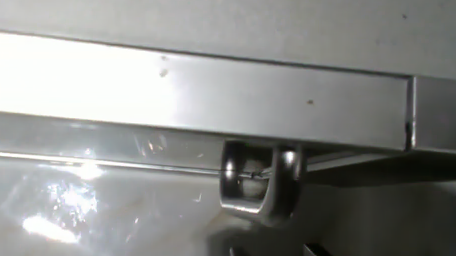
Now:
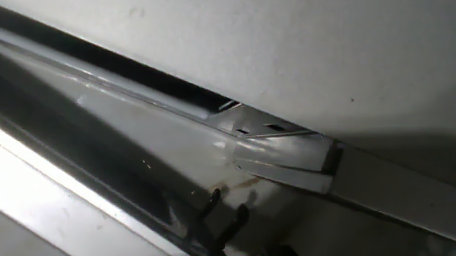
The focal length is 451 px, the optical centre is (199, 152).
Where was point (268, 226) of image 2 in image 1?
[298, 237]
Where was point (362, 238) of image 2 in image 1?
[405, 223]
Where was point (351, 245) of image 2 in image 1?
[395, 234]
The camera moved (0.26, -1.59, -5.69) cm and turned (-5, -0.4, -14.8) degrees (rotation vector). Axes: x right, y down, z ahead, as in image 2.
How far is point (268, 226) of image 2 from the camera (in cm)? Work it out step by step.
Same point in image 1: (298, 237)
Lens distortion: small
With the camera's turn undone = (298, 237) rotated by (5, 0.4, 14.8) degrees = (280, 220)
Parallax in x = 280 - 268 = 12 px
Pixels from centre = 280 - 199 = 81 px
Depth = (focal length · move right - pixels from centre · move ahead) / parallax = (451 · 0.26 - 81 · (-5.69)) / 12 = (117.26 - (-460.89)) / 12 = 578.15 / 12 = 48.2 cm
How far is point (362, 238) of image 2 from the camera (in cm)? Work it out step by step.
Same point in image 1: (405, 223)
Lens distortion: small
With the camera's turn undone = (405, 223) rotated by (5, 0.4, 14.8) degrees = (386, 234)
Parallax in x = 386 - 362 = 24 px
Pixels from centre = 386 - 199 = 187 px
Depth = (focal length · move right - pixels from centre · move ahead) / parallax = (451 · 0.26 - 187 · (-5.69)) / 24 = (117.26 - (-1064.03)) / 24 = 1181.29 / 24 = 49.2 cm
